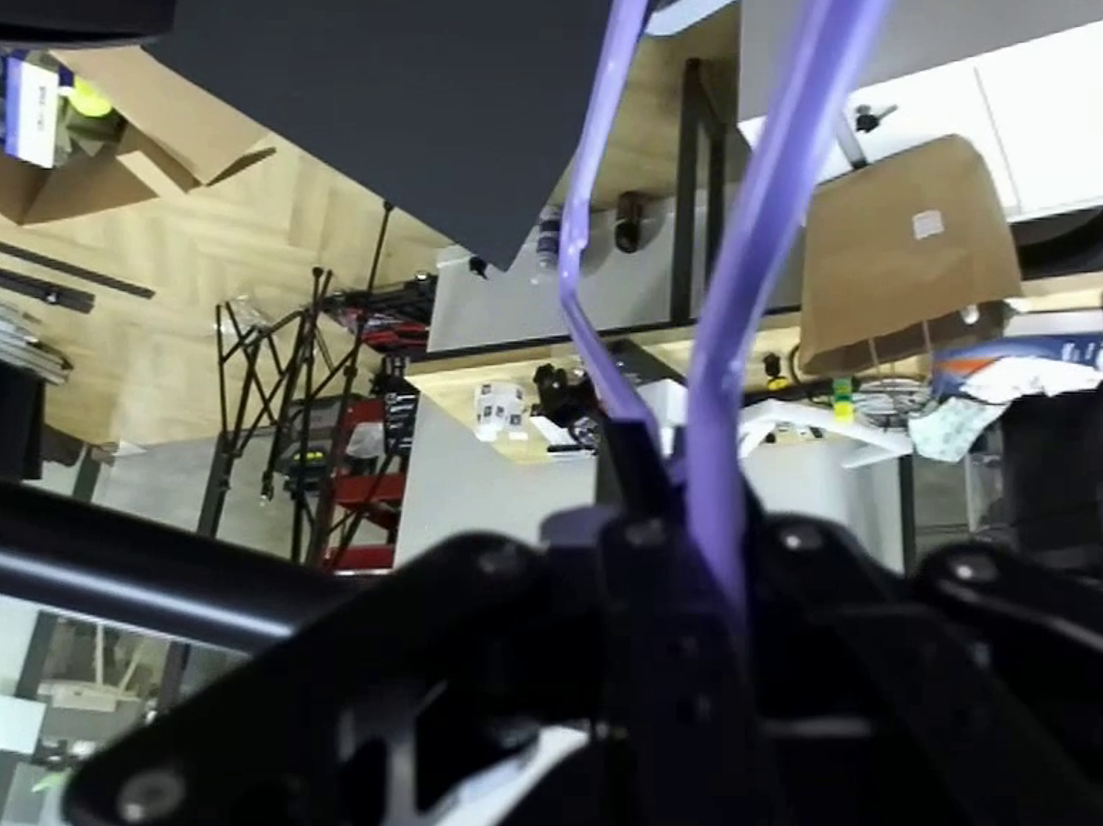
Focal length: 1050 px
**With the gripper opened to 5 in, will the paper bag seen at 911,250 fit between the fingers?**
No.

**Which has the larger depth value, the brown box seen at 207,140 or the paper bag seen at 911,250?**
The brown box.

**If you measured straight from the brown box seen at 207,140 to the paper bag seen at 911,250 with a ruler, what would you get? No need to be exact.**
129 cm.

